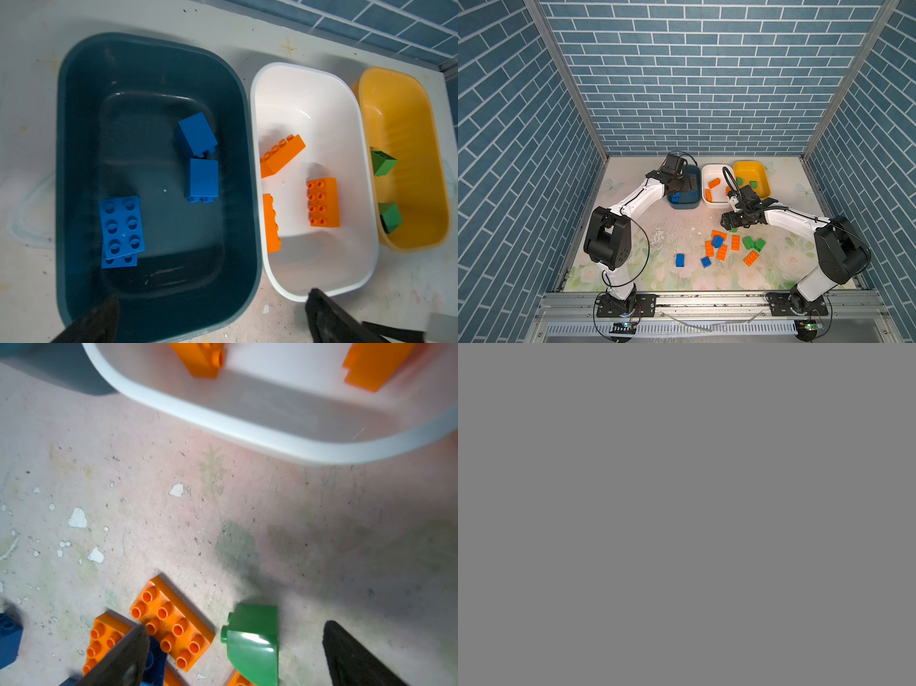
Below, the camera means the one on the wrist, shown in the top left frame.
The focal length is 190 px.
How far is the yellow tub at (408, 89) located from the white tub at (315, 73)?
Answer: Roughly 7.6 in.
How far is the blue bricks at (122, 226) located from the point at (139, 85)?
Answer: Roughly 5.8 in.
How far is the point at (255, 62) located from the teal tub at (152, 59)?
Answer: Roughly 6.7 in.
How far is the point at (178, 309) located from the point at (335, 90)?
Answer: Roughly 12.1 in.
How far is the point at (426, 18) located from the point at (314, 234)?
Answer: Roughly 17.5 in.
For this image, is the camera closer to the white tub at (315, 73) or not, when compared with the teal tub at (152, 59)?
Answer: Nope
